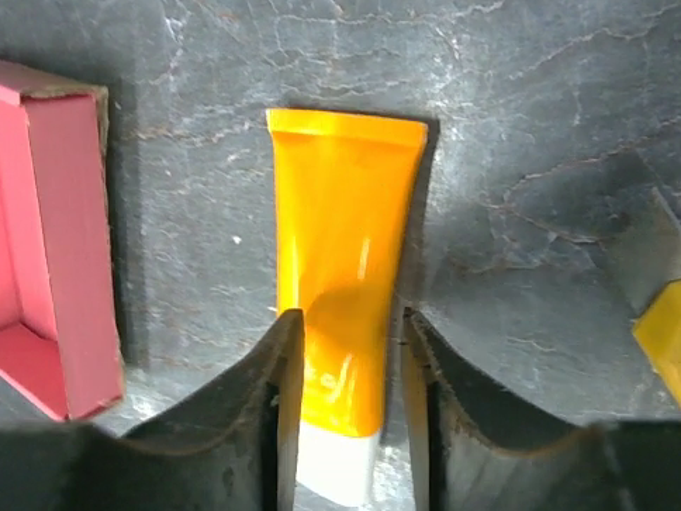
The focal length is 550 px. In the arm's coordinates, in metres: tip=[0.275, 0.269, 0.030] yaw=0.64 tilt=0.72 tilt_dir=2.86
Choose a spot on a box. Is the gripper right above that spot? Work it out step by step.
Box: at (11, 231)
Where the gripper would land: (352, 324)
Offset right in the picture ≈ -0.172 m
Offset up in the picture ≈ 0.001 m
Picture right, in the arm's axes = (cos(yaw), sin(yaw)) = (cos(0.64), sin(0.64)) = (0.802, 0.597)
Picture up, in the arm's axes = (-sin(yaw), cos(yaw)) = (-0.597, 0.802)
Move = offset right * picture right + offset up * picture up = -0.172 * (0.802, 0.597) + 0.001 * (-0.597, 0.802) = (-0.139, -0.102) m
New position = tip + move = (0.275, 0.269) + (-0.139, -0.102) = (0.136, 0.167) m
Distance to move = sqrt((-0.139)^2 + (-0.102)^2) = 0.172 m
Lined up (within 0.02 m)? 0.172 >= 0.02, so no
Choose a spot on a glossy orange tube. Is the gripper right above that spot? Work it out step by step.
Glossy orange tube: at (345, 168)
Where the gripper would land: (352, 324)
Offset right in the picture ≈ -0.005 m
Offset up in the picture ≈ 0.041 m
Picture right, in the arm's axes = (cos(yaw), sin(yaw)) = (cos(0.64), sin(0.64)) = (0.802, 0.597)
Picture up, in the arm's axes = (-sin(yaw), cos(yaw)) = (-0.597, 0.802)
Move = offset right * picture right + offset up * picture up = -0.005 * (0.802, 0.597) + 0.041 * (-0.597, 0.802) = (-0.028, 0.030) m
New position = tip + move = (0.275, 0.269) + (-0.028, 0.030) = (0.247, 0.299) m
Distance to move = sqrt((-0.028)^2 + 0.030^2) = 0.041 m
Lined up (within 0.02 m)? 0.041 >= 0.02, so no
